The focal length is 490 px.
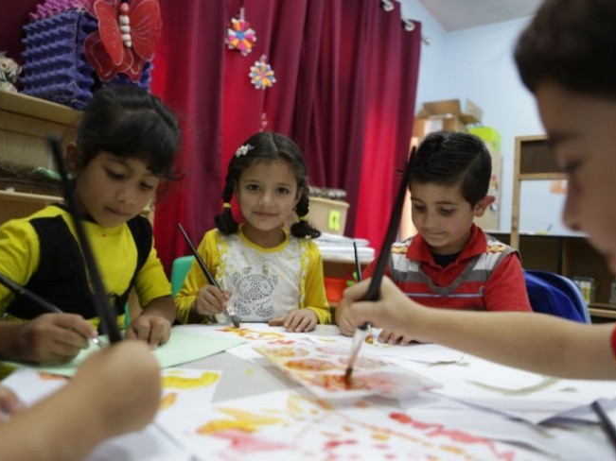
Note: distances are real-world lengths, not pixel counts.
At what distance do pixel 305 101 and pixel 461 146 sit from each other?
155 centimetres

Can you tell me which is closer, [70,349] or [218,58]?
[70,349]

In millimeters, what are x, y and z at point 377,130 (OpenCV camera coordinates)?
(458, -663, 3257)

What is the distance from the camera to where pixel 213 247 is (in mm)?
1349

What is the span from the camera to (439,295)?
1166 mm

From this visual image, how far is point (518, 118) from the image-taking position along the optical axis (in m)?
3.78

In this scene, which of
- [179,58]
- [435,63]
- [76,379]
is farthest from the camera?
[435,63]

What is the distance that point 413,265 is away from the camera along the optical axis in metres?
1.23

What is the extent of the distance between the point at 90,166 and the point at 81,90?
2.83ft

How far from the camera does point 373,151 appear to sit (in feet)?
10.7

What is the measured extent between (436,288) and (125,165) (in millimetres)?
748

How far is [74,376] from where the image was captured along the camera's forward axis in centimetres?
35

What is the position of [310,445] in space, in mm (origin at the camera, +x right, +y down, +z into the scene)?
(2, 176, 401)

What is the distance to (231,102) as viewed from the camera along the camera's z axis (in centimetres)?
227

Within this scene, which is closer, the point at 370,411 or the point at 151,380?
the point at 151,380

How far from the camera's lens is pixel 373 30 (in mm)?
3085

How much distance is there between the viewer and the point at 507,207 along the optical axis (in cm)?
384

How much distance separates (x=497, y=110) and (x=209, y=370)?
382 centimetres

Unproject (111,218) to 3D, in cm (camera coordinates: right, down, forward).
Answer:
(-36, -2, 90)

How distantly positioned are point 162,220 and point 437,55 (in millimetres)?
2936

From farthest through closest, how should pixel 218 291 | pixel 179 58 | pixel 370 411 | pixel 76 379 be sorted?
pixel 179 58, pixel 218 291, pixel 370 411, pixel 76 379

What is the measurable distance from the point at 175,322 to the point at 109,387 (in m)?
0.89
